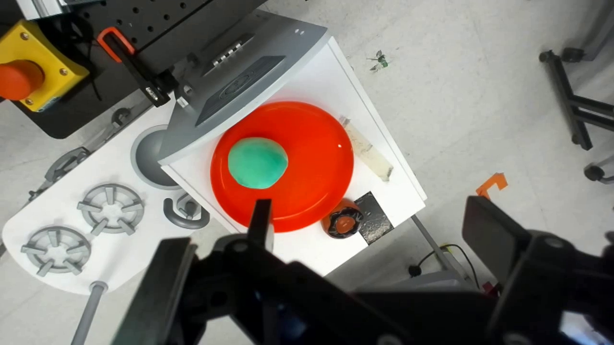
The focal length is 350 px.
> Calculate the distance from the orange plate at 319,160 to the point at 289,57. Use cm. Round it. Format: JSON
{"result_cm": 14}
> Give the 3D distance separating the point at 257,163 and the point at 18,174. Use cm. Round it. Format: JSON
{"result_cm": 119}
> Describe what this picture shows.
A gripper is held above a toy kitchen in a room with a pale floor, where a red plate with a green rounded object sits on a white surface.
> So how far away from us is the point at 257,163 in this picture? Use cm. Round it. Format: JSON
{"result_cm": 39}
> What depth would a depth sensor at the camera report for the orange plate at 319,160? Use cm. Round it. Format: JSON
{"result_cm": 46}
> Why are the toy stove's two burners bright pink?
The burners aren't pink; they are grey.
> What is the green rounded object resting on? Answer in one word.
Plate
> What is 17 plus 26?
17 plus 26 is 43.
